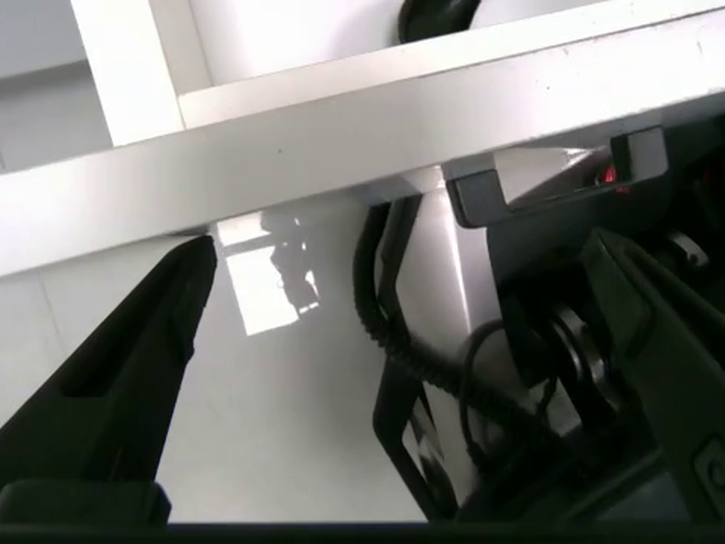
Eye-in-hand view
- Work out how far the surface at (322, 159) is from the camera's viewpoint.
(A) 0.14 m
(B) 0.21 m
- (A)
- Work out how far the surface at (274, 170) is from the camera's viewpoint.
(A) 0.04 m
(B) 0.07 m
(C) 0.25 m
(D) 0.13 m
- (D)
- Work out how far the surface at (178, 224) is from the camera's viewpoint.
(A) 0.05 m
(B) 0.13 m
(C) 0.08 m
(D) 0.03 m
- (B)
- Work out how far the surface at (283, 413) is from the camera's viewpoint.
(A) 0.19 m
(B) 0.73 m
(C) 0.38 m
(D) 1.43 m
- (B)
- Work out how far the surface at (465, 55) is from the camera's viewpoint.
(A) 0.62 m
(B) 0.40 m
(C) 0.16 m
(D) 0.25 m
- (C)
